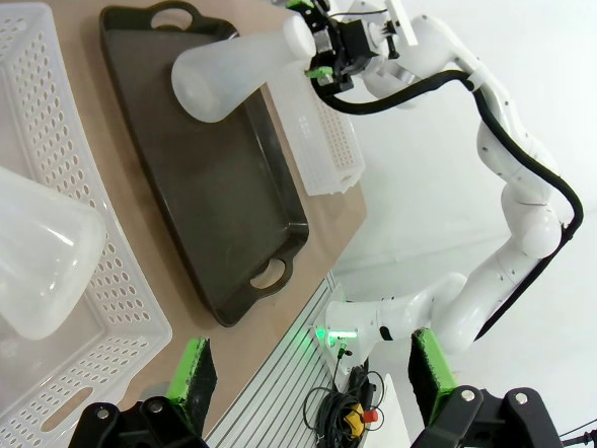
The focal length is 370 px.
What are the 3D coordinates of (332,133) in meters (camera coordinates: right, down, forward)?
(0.082, -0.215, 0.851)

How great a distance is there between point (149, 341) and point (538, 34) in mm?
1708

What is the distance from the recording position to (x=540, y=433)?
2.79 inches

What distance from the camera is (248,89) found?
426 millimetres

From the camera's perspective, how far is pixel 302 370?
836 mm

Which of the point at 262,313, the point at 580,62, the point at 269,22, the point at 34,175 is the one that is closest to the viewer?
the point at 34,175

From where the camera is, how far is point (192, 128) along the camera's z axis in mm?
446

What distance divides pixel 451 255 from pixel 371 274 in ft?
1.409

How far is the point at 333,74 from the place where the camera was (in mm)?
456

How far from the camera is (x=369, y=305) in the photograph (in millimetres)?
999

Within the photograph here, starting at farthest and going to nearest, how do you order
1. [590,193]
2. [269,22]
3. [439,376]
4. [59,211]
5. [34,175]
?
[590,193], [269,22], [34,175], [59,211], [439,376]

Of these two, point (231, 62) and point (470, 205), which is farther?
point (470, 205)

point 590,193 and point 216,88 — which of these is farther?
point 590,193

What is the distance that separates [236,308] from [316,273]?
10.95 inches

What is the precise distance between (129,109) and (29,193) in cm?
18.1

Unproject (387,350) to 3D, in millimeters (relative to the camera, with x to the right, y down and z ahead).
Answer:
(418, 589, 1616)

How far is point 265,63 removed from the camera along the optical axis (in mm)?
393

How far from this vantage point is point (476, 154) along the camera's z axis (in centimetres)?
149.3

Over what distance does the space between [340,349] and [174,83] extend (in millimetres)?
875

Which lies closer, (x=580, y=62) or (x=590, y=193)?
(x=580, y=62)

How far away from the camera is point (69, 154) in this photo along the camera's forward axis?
234 millimetres

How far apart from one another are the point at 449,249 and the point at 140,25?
1.662 meters

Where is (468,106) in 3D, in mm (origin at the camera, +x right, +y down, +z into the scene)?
(735, -510, 1418)
